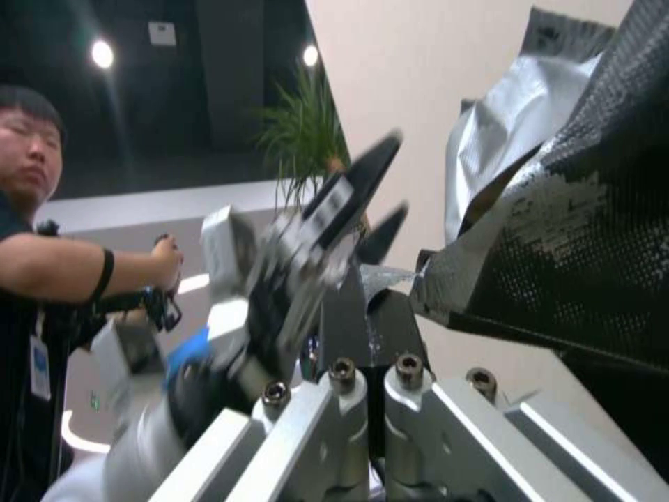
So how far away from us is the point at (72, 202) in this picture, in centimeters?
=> 307.2 cm
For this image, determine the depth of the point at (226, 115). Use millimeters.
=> 3727 mm
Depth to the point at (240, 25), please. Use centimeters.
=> 322.7 cm
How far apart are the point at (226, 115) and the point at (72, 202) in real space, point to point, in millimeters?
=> 1568 mm
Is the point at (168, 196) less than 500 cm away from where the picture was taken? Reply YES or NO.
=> YES
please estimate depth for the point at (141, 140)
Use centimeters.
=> 377.6 cm
